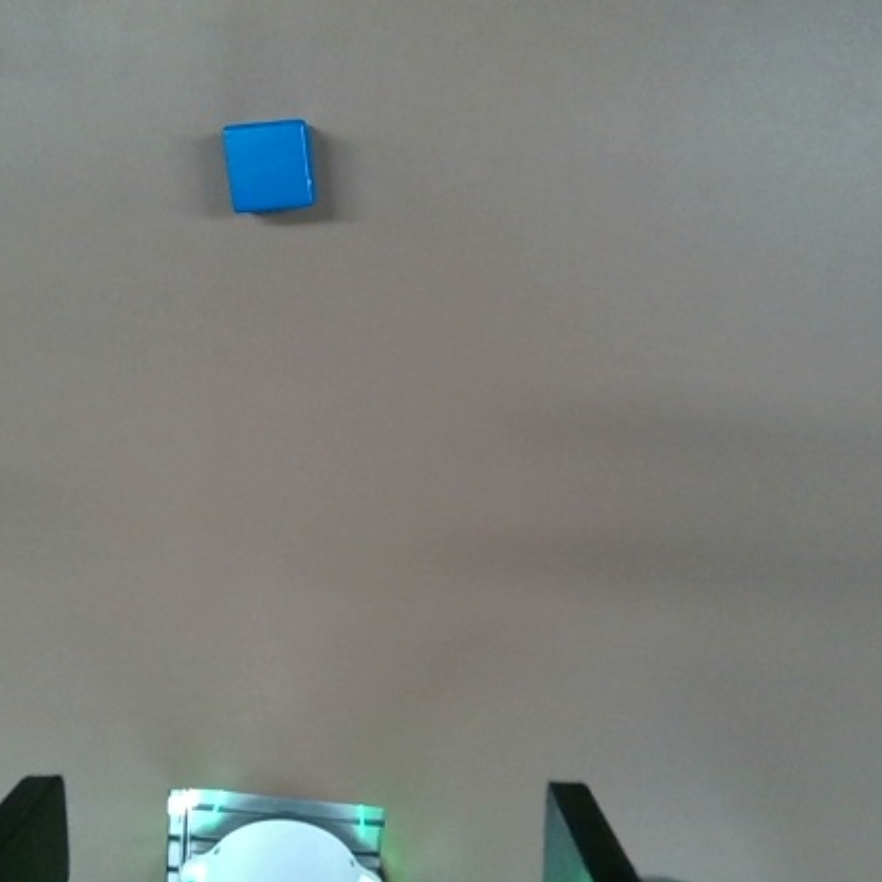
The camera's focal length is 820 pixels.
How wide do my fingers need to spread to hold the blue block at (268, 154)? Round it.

0.05 m

